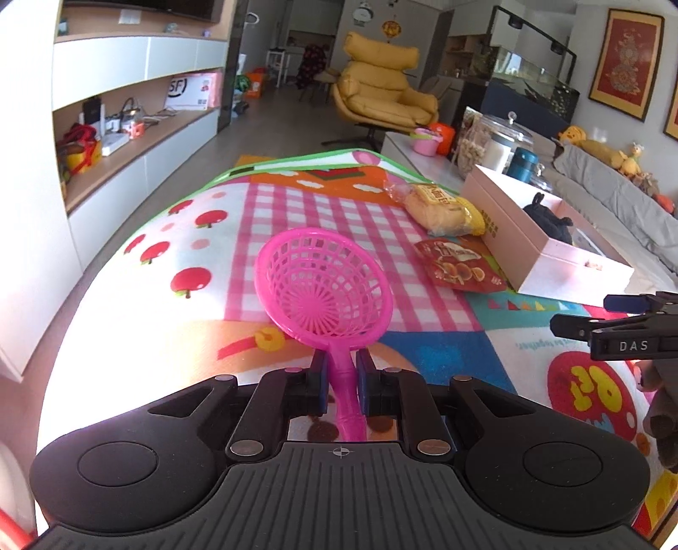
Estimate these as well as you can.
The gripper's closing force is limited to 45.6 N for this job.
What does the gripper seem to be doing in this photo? Picking up or holding a pink strainer
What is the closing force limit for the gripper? 45.6 N
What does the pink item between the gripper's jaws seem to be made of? Plastic
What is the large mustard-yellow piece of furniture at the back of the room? An armchair
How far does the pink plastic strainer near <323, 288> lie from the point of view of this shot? approx. 17.2 cm
